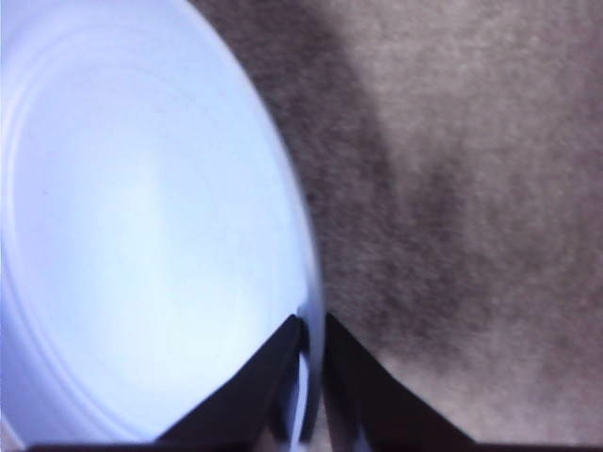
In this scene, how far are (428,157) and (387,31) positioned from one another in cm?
3.3

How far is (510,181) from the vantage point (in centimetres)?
9.9

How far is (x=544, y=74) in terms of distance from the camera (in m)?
0.092

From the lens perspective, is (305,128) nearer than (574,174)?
No

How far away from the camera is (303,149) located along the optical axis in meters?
0.123

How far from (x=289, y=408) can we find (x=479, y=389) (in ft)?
0.173

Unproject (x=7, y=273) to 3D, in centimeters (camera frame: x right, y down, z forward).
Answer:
(-13.3, 2.1, 18.8)

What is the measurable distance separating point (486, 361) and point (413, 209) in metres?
0.043

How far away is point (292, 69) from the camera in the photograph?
12.1 centimetres

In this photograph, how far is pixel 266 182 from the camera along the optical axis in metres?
0.127

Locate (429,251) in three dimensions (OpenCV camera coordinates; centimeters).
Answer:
(3.1, 0.7, 11.1)

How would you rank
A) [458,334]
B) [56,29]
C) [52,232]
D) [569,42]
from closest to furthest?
[569,42]
[458,334]
[56,29]
[52,232]

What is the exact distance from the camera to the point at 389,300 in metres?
0.119

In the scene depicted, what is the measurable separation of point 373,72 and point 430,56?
0.014 meters

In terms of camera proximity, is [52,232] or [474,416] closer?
[474,416]

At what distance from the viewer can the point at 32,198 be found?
17.4 centimetres

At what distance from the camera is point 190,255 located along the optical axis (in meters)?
0.146

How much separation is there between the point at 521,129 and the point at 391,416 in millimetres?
68

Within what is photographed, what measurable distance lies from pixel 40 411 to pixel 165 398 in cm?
6.5

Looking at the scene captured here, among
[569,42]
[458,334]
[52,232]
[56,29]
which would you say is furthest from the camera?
[52,232]

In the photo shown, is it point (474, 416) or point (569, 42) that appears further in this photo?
point (474, 416)

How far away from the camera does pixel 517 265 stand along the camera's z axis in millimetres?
101

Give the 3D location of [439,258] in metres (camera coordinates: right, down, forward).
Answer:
(0.033, 0.009, 0.110)
